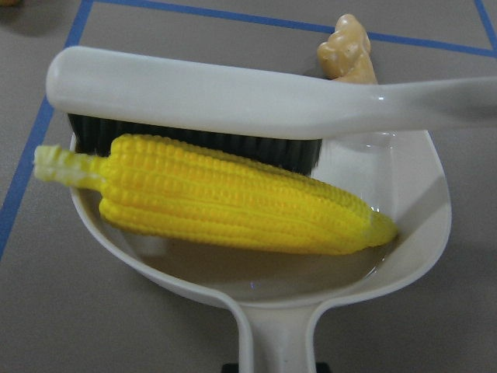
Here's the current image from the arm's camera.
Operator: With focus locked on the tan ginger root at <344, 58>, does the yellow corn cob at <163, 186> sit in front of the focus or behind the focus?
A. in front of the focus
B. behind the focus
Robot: A.
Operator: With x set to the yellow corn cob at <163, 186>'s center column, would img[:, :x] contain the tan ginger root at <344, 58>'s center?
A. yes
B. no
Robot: B.
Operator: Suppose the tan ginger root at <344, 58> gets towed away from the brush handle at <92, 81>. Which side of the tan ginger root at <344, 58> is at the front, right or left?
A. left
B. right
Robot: B.
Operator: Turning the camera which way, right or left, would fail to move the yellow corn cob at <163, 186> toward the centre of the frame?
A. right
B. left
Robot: A.
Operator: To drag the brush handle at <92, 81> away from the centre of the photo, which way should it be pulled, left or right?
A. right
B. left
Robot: B.
